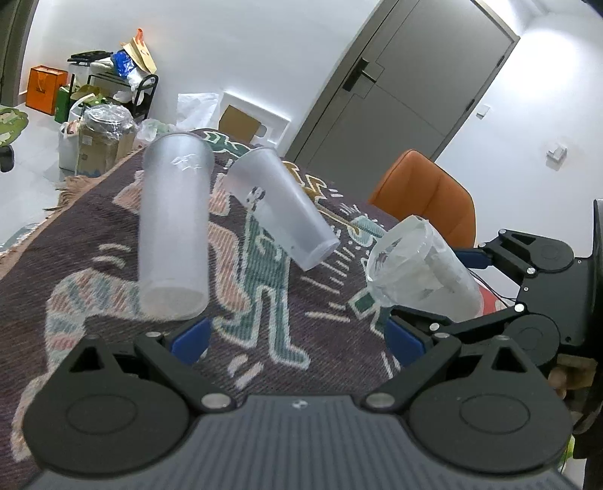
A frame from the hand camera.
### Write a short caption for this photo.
Gripper facing translucent plastic cups on a patterned cloth

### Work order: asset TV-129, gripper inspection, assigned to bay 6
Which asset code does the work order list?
TV-129

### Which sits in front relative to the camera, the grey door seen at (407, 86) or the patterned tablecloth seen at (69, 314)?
patterned tablecloth

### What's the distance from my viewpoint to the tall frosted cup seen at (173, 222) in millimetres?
206

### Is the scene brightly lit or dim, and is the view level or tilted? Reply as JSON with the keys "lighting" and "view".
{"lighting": "bright", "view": "tilted"}

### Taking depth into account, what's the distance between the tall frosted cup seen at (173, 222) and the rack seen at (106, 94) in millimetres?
1845

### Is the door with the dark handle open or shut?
Shut

